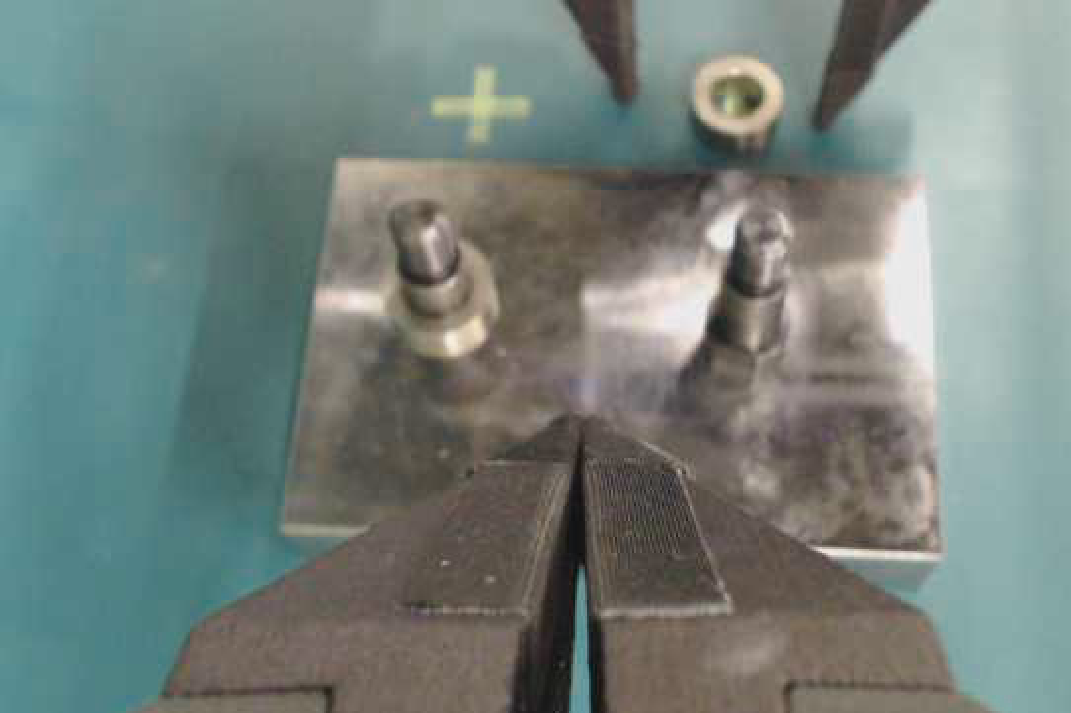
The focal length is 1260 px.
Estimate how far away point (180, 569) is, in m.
0.30
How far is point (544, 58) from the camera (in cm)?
35.8
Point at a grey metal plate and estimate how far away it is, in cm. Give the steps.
Pixel: (815, 435)
Opposite edges: (310, 345), (932, 370)
Size in pixels = √((932 − 310)² + (370 − 345)²) = 623 px
Physical size ≈ 14.6 cm
Depth = focal length × physical size ÷ size in pixels = 1260 × 14.6 ÷ 623 = 29.5 cm
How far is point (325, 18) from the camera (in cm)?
36.6
